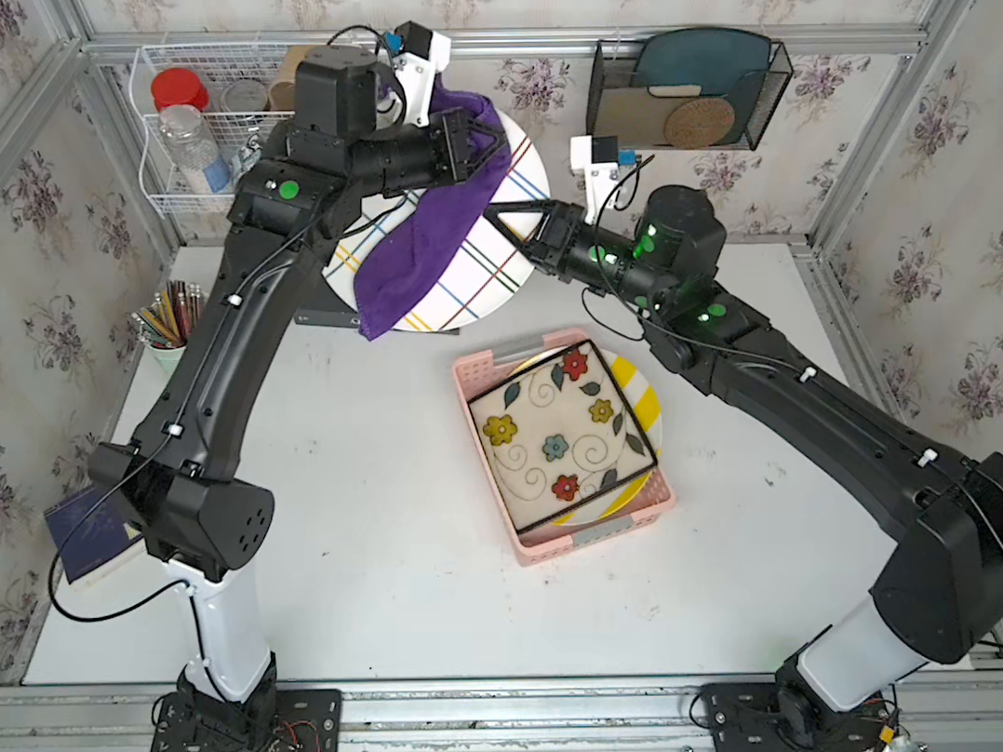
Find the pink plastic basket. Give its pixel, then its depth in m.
(489, 365), 0.985 m
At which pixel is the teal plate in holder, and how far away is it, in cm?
(722, 61), 94.1 cm
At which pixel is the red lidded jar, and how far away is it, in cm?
(170, 86), 92.2 cm
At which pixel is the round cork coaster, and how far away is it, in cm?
(692, 123), 99.0 cm
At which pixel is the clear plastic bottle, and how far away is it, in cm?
(181, 125), 86.5 cm
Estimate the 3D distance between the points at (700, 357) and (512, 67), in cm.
62.5
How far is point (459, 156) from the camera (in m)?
0.600
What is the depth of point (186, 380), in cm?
47.7
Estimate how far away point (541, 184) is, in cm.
68.6
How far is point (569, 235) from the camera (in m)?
0.623
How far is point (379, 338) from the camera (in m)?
0.686
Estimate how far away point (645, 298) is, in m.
0.628
